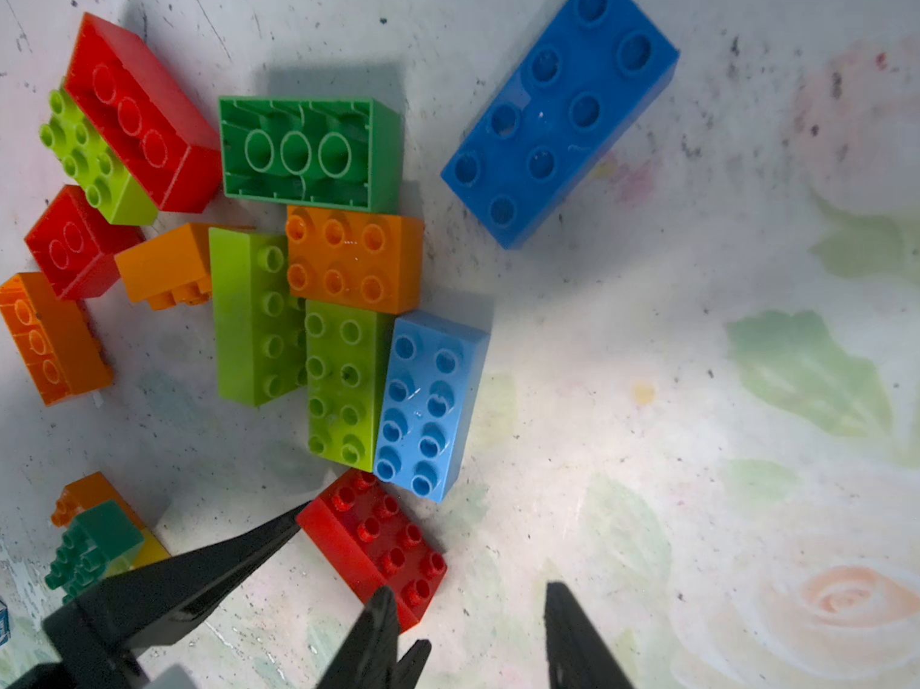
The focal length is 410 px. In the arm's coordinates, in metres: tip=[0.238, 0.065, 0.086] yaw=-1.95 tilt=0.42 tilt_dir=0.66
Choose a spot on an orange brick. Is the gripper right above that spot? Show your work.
Orange brick: pixel (356, 256)
Going straight down, the gripper lands at: (533, 451)
Offset right in the picture ≈ -0.063 m
Offset up in the picture ≈ 0.072 m
Picture right, in the arm's axes = (cos(yaw), sin(yaw)) = (cos(-1.95), sin(-1.95)) = (-0.370, -0.929)
Picture up, in the arm's axes = (-sin(yaw), cos(yaw)) = (0.929, -0.370)
Move = offset right × picture right + offset up × picture up = -0.063 × (-0.370, -0.929) + 0.072 × (0.929, -0.370) = (0.090, 0.032) m
Goal = tip + move = (0.238, 0.065) + (0.090, 0.032) = (0.328, 0.097) m
Distance to move = √(0.090² + 0.032²) = 0.096 m
Lined up (within 0.02 m)? 0.096 ≥ 0.02, so no
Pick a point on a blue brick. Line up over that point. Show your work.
Blue brick: pixel (595, 71)
Going straight down, the gripper lands at: (533, 451)
Offset right in the picture ≈ 0.015 m
Offset up in the picture ≈ 0.118 m
Picture right, in the arm's axes = (cos(yaw), sin(yaw)) = (cos(-1.95), sin(-1.95)) = (-0.370, -0.929)
Picture up, in the arm's axes = (-sin(yaw), cos(yaw)) = (0.929, -0.370)
Move = offset right × picture right + offset up × picture up = 0.015 × (-0.370, -0.929) + 0.118 × (0.929, -0.370) = (0.104, -0.058) m
Goal = tip + move = (0.238, 0.065) + (0.104, -0.058) = (0.342, 0.007) m
Distance to move = √(0.104² + (-0.058)²) = 0.119 m
Lined up already (within 0.02 m)? 0.119 ≥ 0.02, so no
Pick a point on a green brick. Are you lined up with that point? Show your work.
Green brick: pixel (304, 152)
Going straight down, the gripper lands at: (533, 451)
Offset right in the picture ≈ -0.083 m
Offset up in the picture ≈ 0.106 m
Picture right, in the arm's axes = (cos(yaw), sin(yaw)) = (cos(-1.95), sin(-1.95)) = (-0.370, -0.929)
Picture up, in the arm's axes = (-sin(yaw), cos(yaw)) = (0.929, -0.370)
Move = offset right × picture right + offset up × picture up = -0.083 × (-0.370, -0.929) + 0.106 × (0.929, -0.370) = (0.129, 0.038) m
Goal = tip + move = (0.238, 0.065) + (0.129, 0.038) = (0.367, 0.103) m
Distance to move = √(0.129² + 0.038²) = 0.134 m
Lined up (within 0.02 m)? 0.134 ≥ 0.02, so no
